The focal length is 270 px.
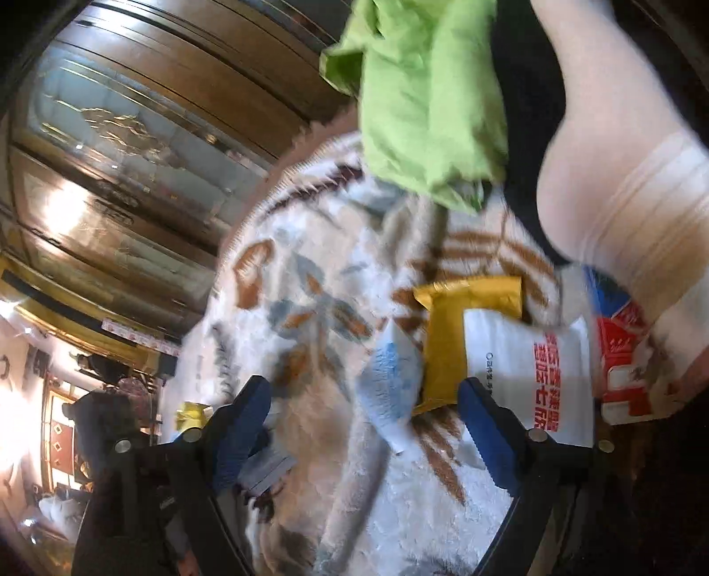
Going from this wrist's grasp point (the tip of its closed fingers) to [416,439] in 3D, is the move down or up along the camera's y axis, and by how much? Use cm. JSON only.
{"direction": "down", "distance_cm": 4.7}

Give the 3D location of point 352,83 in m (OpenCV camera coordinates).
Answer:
(-0.013, -0.331, 0.313)

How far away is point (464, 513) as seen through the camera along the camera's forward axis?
113mm

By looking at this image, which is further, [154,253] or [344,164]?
[154,253]

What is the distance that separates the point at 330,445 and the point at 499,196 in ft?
0.718

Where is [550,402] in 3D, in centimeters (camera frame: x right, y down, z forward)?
(8.5, 4.4, 9.6)

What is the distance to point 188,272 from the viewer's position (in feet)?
4.535

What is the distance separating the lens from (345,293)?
23.1 cm

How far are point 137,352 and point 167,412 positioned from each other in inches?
25.70

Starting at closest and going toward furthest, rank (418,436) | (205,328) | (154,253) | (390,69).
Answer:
(418,436) < (390,69) < (205,328) < (154,253)

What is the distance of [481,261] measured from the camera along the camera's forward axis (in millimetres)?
165

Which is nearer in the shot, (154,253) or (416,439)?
(416,439)

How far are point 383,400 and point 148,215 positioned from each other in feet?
4.661

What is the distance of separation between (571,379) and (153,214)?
4.886 ft

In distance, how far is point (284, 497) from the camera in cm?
19.7

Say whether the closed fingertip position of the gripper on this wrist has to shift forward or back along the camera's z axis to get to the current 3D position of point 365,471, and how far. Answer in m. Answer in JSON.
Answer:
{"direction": "forward", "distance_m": 0.023}

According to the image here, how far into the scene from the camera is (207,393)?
368mm

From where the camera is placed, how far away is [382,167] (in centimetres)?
22.6

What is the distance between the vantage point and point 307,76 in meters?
0.585

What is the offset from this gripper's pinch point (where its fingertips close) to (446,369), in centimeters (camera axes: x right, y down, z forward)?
(4.4, -0.2, 0.8)

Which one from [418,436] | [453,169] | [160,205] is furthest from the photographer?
[160,205]

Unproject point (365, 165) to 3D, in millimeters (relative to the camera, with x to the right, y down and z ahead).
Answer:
(5, -156, 280)

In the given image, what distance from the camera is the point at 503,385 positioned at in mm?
107

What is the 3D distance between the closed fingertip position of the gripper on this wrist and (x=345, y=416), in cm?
7.8

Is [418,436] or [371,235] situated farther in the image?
[371,235]

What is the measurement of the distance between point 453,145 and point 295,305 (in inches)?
8.11

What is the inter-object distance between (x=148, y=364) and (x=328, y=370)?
9.104ft
